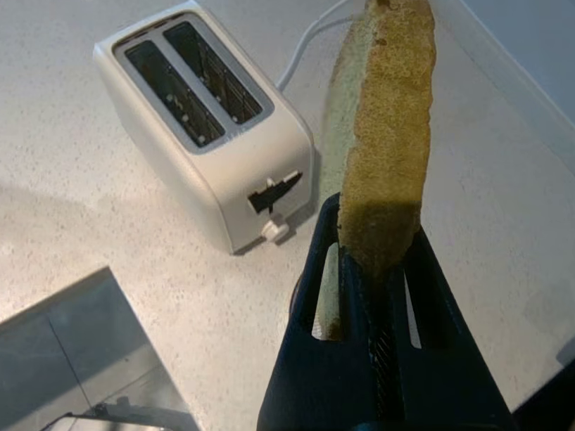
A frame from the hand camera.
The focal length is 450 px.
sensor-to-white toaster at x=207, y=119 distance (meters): 0.427
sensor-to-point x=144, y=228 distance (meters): 0.553
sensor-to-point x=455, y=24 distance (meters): 0.682
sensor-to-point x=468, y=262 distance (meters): 0.558
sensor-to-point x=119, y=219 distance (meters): 0.555
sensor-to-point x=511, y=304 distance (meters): 0.540
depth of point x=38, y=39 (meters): 0.643
